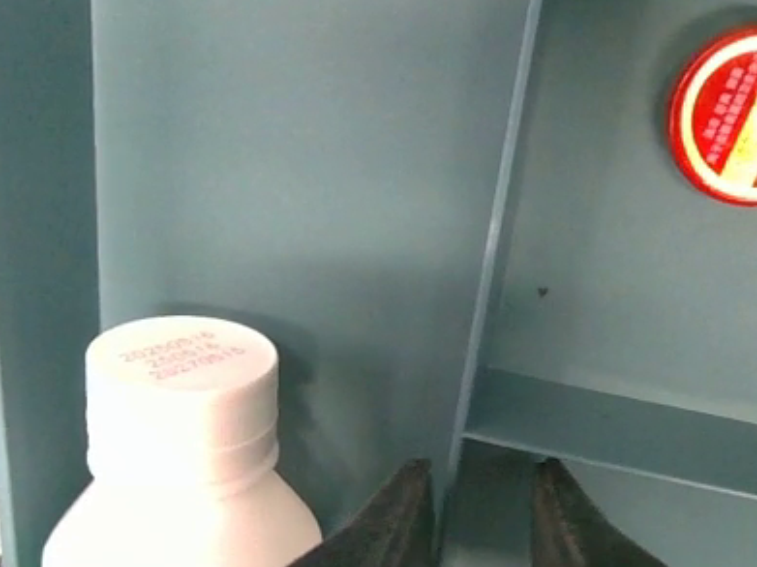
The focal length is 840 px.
In pixel coordinates where y counts downward from the top row, which of the white bottle near (184,525) or the lid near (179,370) has the smaller y value?
A. the white bottle B. the lid
B
The white bottle near (184,525) would vanish from the frame earliest under a pan in which direction, left or right?
A. left B. right
B
Suppose two grippers wait at opposite side edges of the image. Which one, right or left, has the shorter reach to the lid?
A. left B. right
A
